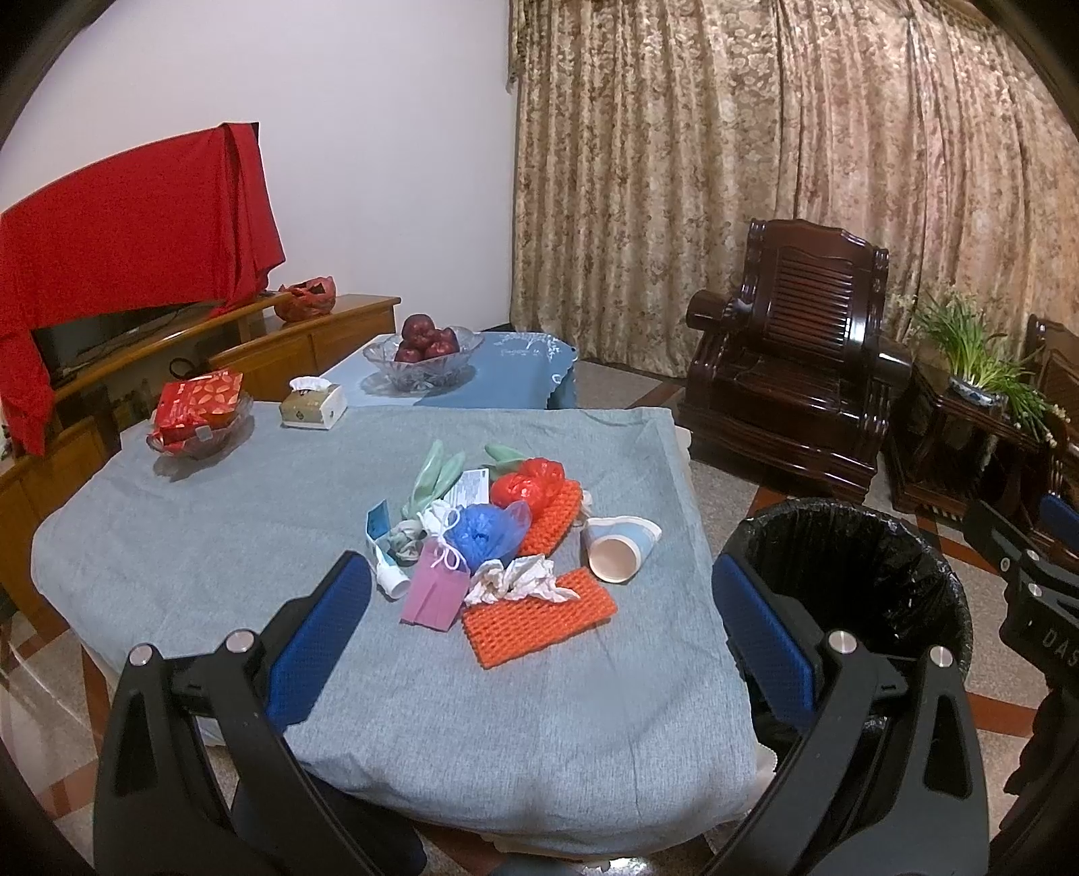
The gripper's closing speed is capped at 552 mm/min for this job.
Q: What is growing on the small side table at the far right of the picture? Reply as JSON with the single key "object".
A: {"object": "green potted plant"}
Q: Wider than 0.031 m? I mean the blue plastic bag near (483, 533). Answer yes or no.
A: Yes.
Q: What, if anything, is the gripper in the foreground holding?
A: Nothing
Q: The thing near (435, 593) is how far from the camera? Give it in m. Digits only.
A: 0.34
Q: How far is the red plastic bag near (527, 482) from me, looking through this camera? Give it in m. Digits only.
A: 0.42
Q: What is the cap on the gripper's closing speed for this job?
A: 552 mm/min
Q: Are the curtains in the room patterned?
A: Yes, they are.
